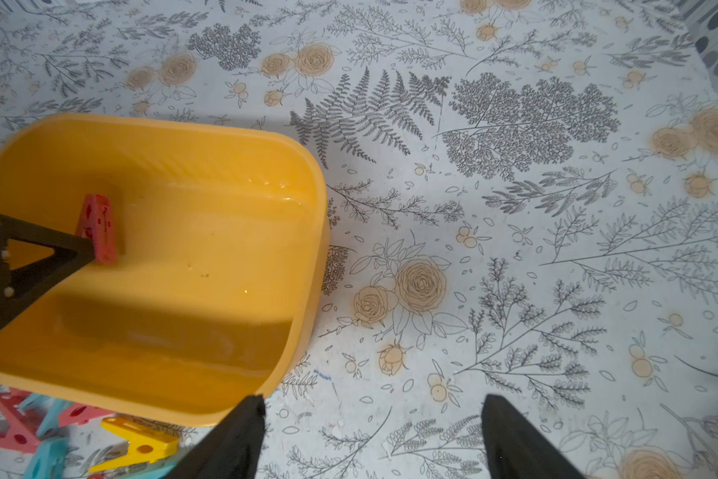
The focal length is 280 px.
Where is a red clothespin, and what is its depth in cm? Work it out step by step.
Location: (94, 227)
Opposite edges: (91, 194), (97, 261)
Apparent size = √((97 - 91)² + (261 - 194)²) = 67 px
Real size ≈ 5.5 cm
Depth = focal length · real size / apparent size = 280 · 5.5 / 67 = 23.0 cm
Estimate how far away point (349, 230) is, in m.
0.23
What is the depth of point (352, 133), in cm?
26.2
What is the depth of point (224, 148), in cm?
21.2
